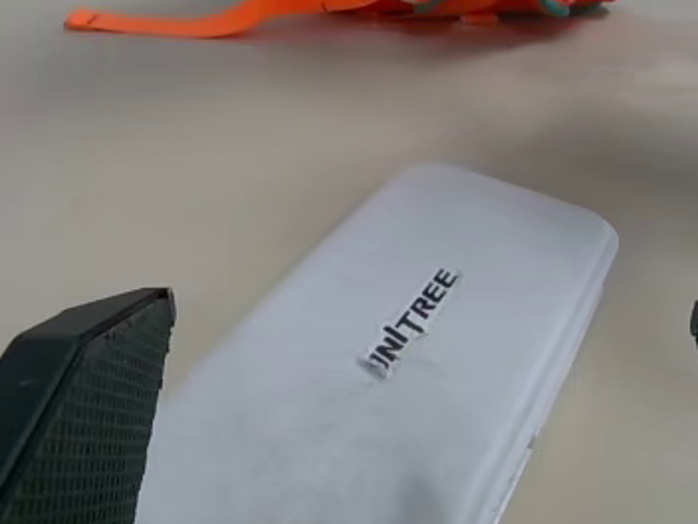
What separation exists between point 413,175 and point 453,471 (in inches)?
4.82

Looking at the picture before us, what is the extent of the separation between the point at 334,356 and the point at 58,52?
11.09 inches

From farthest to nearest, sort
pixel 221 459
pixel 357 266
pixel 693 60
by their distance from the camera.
1. pixel 693 60
2. pixel 357 266
3. pixel 221 459

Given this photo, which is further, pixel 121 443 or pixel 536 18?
pixel 536 18

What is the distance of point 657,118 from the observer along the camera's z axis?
363 mm

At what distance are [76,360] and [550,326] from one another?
148mm

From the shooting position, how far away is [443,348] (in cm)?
19.0

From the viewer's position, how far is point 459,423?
17.0cm

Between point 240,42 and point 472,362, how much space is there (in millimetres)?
281

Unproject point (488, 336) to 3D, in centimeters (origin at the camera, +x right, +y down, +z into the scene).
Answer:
(3.5, 1.9, 19.5)

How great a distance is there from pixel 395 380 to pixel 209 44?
0.927 feet

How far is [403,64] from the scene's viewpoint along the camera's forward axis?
1.311 feet

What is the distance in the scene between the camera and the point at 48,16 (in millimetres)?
431

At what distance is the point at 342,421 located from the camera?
0.551 ft

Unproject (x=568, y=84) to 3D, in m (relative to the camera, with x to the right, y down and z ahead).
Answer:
(0.111, -0.090, 0.391)

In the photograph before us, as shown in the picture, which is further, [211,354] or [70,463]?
[211,354]

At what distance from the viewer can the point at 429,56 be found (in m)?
0.411

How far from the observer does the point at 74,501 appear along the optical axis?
71 millimetres

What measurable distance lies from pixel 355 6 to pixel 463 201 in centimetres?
21.1

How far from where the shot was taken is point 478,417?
172 mm

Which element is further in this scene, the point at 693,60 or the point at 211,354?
the point at 693,60

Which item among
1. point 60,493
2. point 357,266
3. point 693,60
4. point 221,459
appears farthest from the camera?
point 693,60

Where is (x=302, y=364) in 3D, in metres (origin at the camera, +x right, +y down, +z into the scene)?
(-0.011, 0.024, 0.182)
